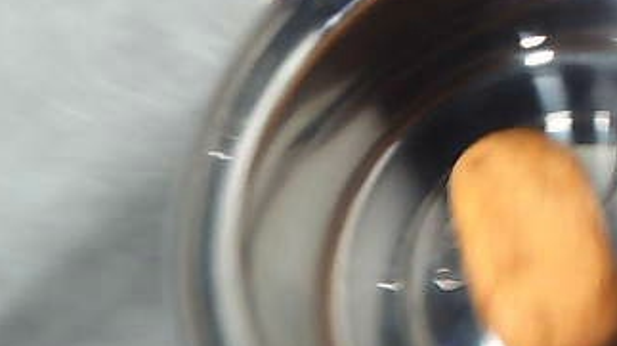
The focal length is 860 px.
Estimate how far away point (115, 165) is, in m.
0.49
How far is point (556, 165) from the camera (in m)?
0.30
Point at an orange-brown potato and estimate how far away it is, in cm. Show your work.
Pixel: (543, 276)
Opposite edges: (466, 278), (609, 233)
Size in pixels = sqrt((609 - 466)^2 + (278 - 233)^2) = 150 px
Physical size: about 5.0 cm
Depth = focal length * physical size / size in pixels = 860 * 5.0 / 150 = 28.7 cm
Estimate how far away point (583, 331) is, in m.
0.28
